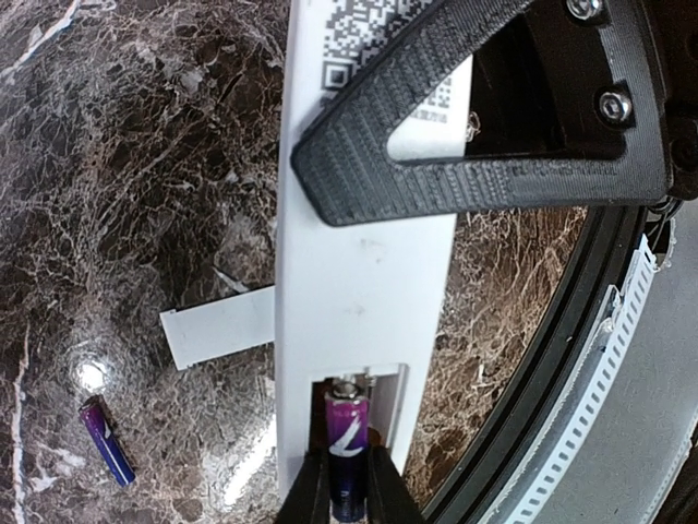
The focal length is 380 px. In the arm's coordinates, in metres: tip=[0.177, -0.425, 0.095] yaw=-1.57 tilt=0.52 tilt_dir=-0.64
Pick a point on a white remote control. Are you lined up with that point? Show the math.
White remote control: pixel (361, 273)
Where the gripper would land: (348, 461)
Gap right in the picture ≈ -0.003 m
Gap up in the picture ≈ 0.053 m
Picture right, in the arm's axes = (cos(yaw), sin(yaw)) = (cos(-1.57), sin(-1.57)) = (0.001, -1.000)
Picture up, in the arm's axes = (-sin(yaw), cos(yaw)) = (1.000, 0.001)
Move = gap right · picture right + gap up · picture up = -0.003 · (0.001, -1.000) + 0.053 · (1.000, 0.001) = (0.053, 0.003) m
Target = tip + move = (0.177, -0.425) + (0.053, 0.003) = (0.230, -0.422) m
Length of the move = √(0.053² + 0.003²) = 0.053 m
Lined up (within 0.02 m)? 0.053 ≥ 0.02, so no
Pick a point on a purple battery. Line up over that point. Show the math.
Purple battery: pixel (347, 437)
Where the gripper would land: (348, 461)
Gap right in the picture ≈ -0.004 m
Gap up in the picture ≈ 0.015 m
Picture right, in the arm's axes = (cos(yaw), sin(yaw)) = (cos(-1.57), sin(-1.57)) = (0.001, -1.000)
Picture up, in the arm's axes = (-sin(yaw), cos(yaw)) = (1.000, 0.001)
Move = gap right · picture right + gap up · picture up = -0.004 · (0.001, -1.000) + 0.015 · (1.000, 0.001) = (0.015, 0.004) m
Target = tip + move = (0.177, -0.425) + (0.015, 0.004) = (0.192, -0.421) m
Length of the move = √(0.015² + 0.004²) = 0.016 m
Lined up to begin with (within 0.02 m)? 0.016 < 0.02, so yes
